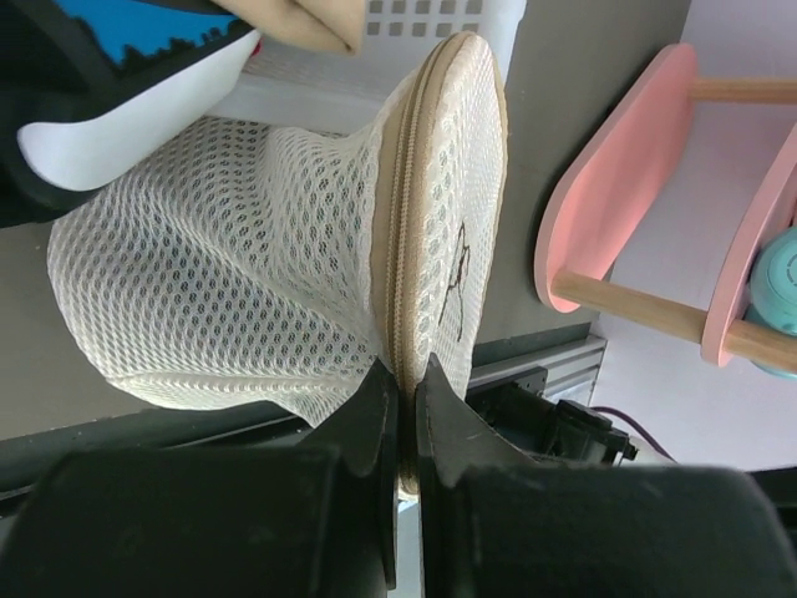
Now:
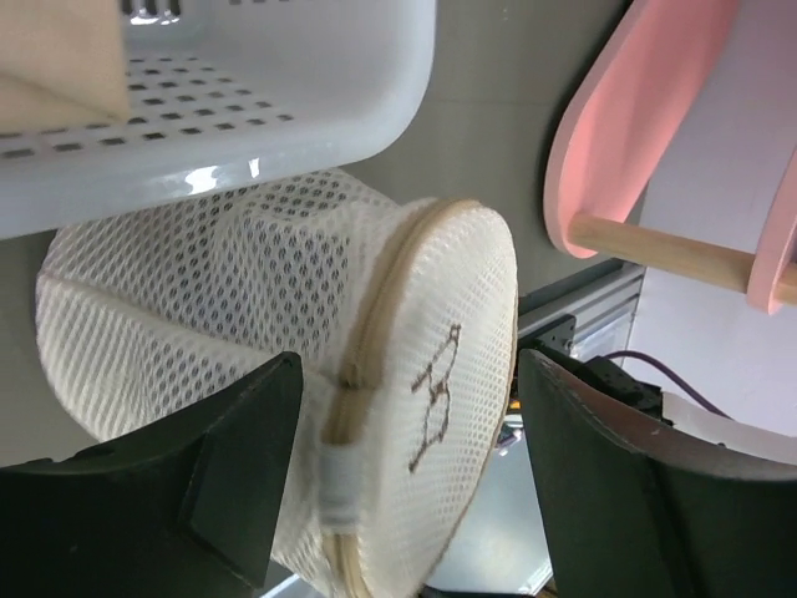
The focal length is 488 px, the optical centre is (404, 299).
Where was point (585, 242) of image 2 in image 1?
[566, 293]
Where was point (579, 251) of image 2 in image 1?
[560, 302]
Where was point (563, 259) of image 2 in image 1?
[544, 314]
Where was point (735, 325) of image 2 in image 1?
[683, 399]
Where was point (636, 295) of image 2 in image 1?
[597, 366]
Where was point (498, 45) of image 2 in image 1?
[515, 117]
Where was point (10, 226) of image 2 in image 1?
[253, 111]
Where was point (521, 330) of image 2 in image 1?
[502, 371]
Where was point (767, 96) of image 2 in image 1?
[712, 204]
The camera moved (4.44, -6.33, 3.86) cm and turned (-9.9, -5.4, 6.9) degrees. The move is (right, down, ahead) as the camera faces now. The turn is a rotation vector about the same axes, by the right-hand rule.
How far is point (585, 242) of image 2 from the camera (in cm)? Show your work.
Same point in image 1: (566, 293)
Lens distortion: small
Without the rotation = (566, 293) rotated by (9.9, 5.4, -6.9) degrees = (616, 182)
Shift in y = 182 - 242 = -60 px
Pixels from centre = 182 - 299 = -117 px
Depth = (focal length * move down - pixels from centre * move ahead) / shift = (488 * (-6.33) - (-117) * 3.86) / (-60) = (-3089.04 - (-451.62)) / (-60) = -2637.42 / (-60) = 44.0 cm
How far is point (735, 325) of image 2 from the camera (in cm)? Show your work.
Same point in image 1: (683, 399)
Lens distortion: small
Without the rotation = (683, 399) rotated by (9.9, 5.4, -6.9) degrees = (748, 279)
Shift in y = 279 - 325 = -46 px
Pixels from centre = 279 - 299 = -20 px
Depth = (focal length * move down - pixels from centre * move ahead) / shift = (488 * (-6.33) - (-20) * 3.86) / (-46) = (-3089.04 - (-77.2)) / (-46) = -3011.84 / (-46) = 65.5 cm
